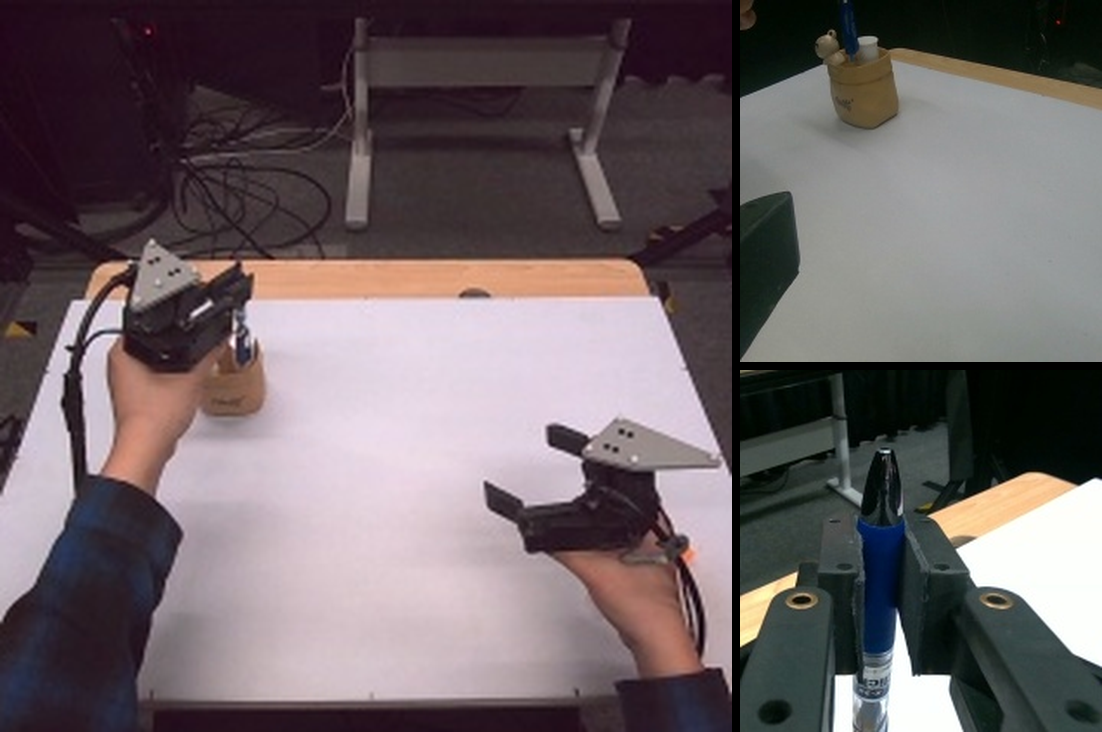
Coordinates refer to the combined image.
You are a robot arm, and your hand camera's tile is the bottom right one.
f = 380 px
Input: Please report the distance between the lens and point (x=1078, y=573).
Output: In camera coordinates, point (x=1078, y=573) has a depth of 42.3 centimeters.
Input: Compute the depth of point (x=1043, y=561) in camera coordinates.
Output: The camera sees point (x=1043, y=561) at a depth of 43.7 centimeters.
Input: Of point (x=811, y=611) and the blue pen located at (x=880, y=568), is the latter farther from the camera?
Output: Yes.
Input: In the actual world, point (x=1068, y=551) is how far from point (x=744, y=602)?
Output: In the real scene, point (x=1068, y=551) and point (x=744, y=602) are separated by 36.2 centimeters, point to point.
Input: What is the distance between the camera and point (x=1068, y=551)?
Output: Measured from the camera, point (x=1068, y=551) is 45.4 centimeters away.
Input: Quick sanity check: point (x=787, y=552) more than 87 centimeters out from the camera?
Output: Yes.
